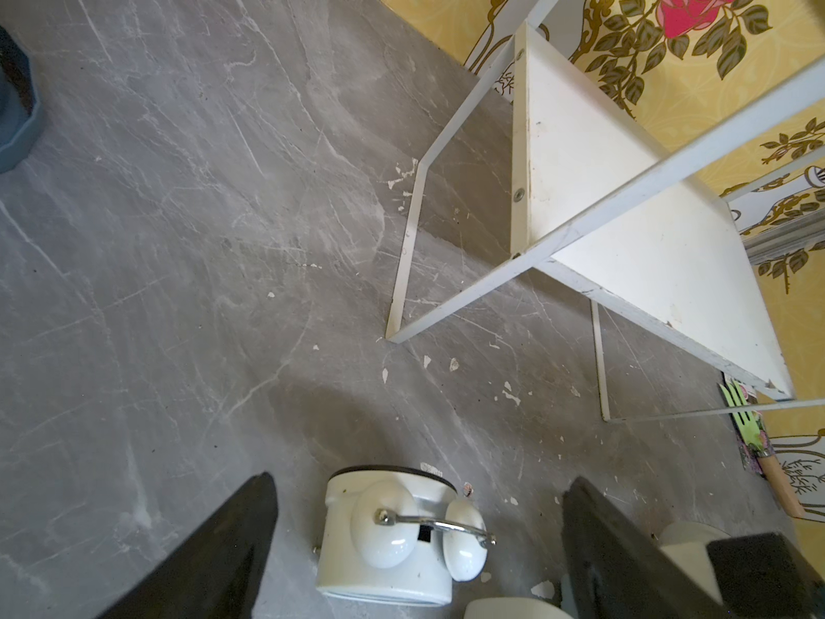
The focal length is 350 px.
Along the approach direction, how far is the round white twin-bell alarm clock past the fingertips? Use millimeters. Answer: 33
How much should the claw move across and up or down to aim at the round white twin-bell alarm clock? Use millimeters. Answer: left: 2 and down: 75
